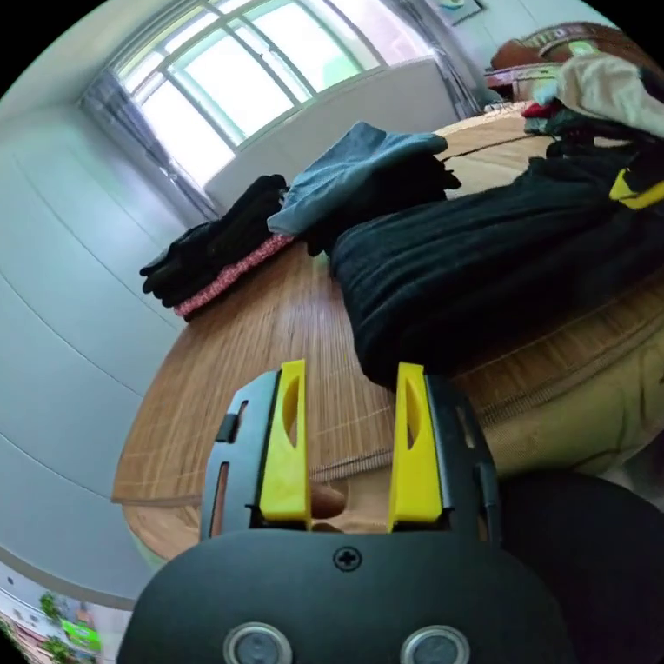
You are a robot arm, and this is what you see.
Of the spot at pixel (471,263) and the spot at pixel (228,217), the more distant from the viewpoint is the spot at pixel (228,217).
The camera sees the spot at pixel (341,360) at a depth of 281mm.
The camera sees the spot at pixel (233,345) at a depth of 500mm.
